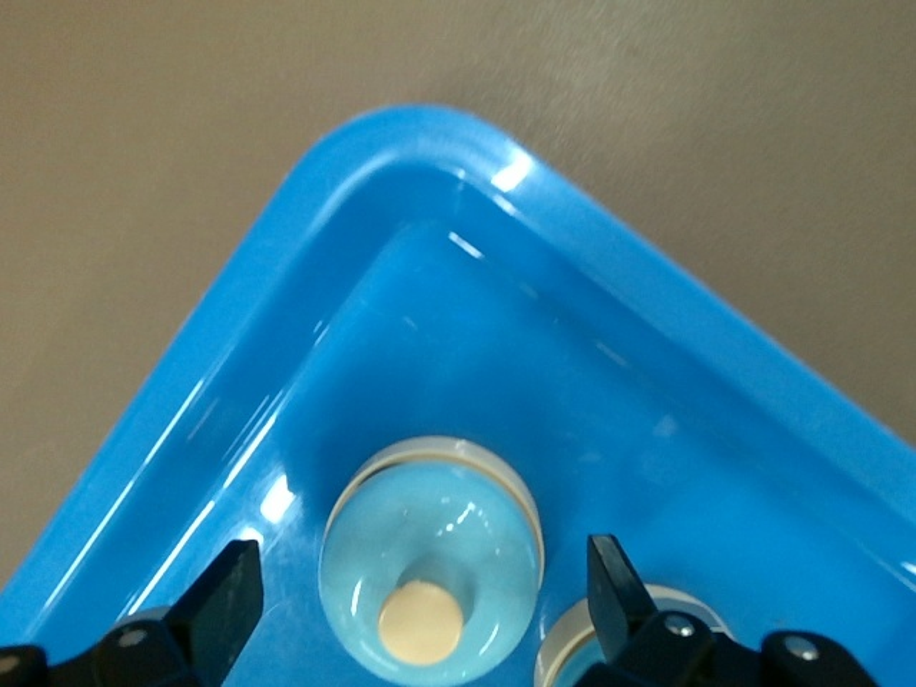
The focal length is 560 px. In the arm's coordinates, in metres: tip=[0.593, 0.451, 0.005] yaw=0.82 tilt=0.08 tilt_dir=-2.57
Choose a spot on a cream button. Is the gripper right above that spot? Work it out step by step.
Cream button: pixel (421, 623)
Where the gripper would land: (424, 547)
Gap right in the image ≈ 0.003 m
Gap up in the image ≈ -0.004 m
Image right, in the arm's axes = (cos(yaw), sin(yaw)) = (cos(0.82), sin(0.82)) = (0.682, 0.731)
Image up, in the arm's axes = (-sin(yaw), cos(yaw)) = (-0.731, 0.682)
Move = gap right × image right + gap up × image up = 0.003 × (0.682, 0.731) + (-0.004) × (-0.731, 0.682) = (0.005, -0.001) m
New position = tip + move = (0.593, 0.451) + (0.005, -0.001) = (0.598, 0.450) m
Length of the move = √(0.005² + (-0.001)²) = 0.005 m
Lined up (within 0.02 m)? 0.005 < 0.02, so yes
